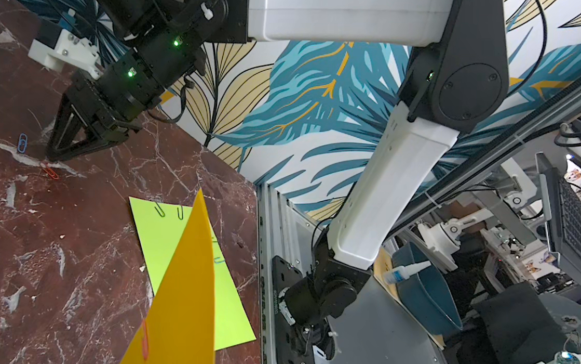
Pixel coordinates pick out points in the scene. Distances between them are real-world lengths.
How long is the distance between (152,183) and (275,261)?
254 millimetres

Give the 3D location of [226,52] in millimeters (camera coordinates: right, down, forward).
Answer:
(-126, -229, 663)

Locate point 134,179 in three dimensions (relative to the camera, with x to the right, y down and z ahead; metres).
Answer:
(-0.234, -0.004, 0.488)

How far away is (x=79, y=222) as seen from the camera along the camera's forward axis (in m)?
0.366

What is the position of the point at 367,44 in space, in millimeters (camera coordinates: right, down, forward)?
(127, -230, 689)

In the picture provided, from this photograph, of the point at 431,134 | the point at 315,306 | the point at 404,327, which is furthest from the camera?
the point at 404,327

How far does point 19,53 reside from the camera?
454mm

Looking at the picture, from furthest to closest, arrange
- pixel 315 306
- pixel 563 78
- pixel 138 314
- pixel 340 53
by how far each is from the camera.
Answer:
pixel 563 78
pixel 340 53
pixel 315 306
pixel 138 314

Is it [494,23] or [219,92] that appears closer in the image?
[494,23]

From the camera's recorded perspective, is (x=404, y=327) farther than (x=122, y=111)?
Yes

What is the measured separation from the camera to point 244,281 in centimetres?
54.0

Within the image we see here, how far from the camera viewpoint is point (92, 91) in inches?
13.30

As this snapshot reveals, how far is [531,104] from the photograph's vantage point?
78.0cm

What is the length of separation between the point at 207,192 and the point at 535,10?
1.993ft

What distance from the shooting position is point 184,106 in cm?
69.3

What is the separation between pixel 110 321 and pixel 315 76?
0.548m

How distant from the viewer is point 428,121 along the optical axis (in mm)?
406

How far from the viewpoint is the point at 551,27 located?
709 mm

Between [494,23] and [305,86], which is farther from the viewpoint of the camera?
[305,86]

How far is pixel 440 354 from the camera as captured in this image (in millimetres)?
943

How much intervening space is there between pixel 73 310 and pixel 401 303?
0.830m

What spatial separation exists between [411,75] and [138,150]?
394 mm

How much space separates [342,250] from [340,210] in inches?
2.25
